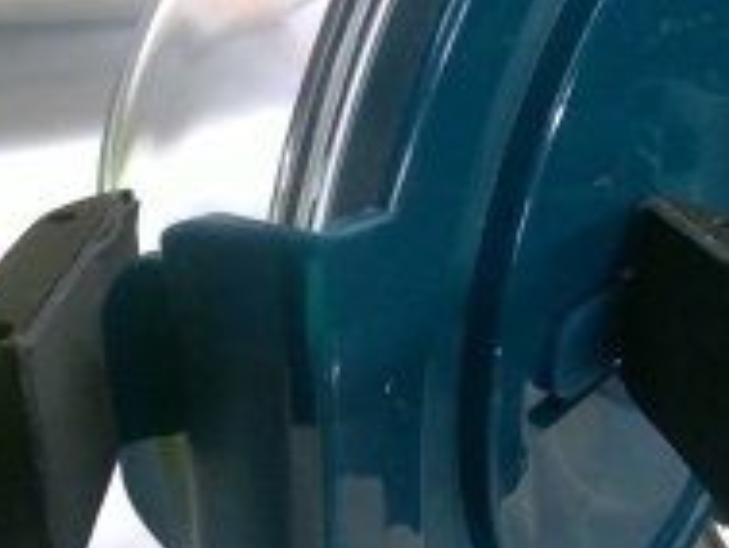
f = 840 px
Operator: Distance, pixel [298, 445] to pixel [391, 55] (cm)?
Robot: 4 centimetres
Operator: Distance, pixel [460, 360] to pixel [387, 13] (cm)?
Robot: 4 centimetres
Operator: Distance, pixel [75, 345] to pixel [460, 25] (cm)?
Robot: 5 centimetres
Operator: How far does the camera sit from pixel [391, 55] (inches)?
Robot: 3 inches
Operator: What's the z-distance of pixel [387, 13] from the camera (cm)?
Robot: 8 centimetres
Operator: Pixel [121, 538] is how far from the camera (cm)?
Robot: 24 centimetres
